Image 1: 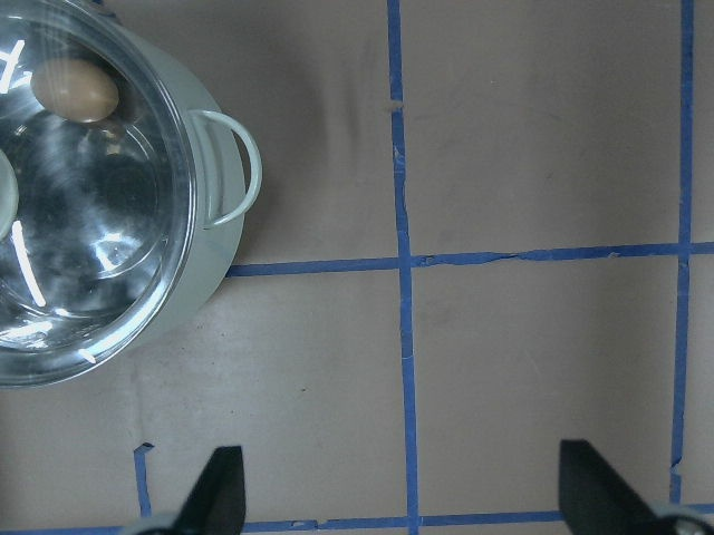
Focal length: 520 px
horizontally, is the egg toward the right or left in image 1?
left
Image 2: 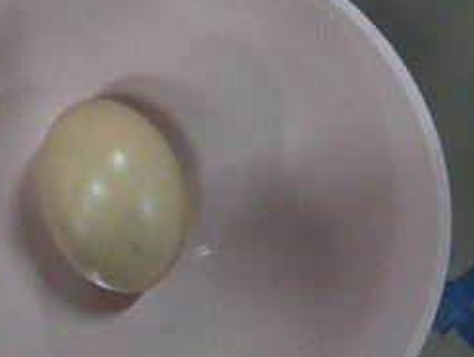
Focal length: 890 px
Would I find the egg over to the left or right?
left
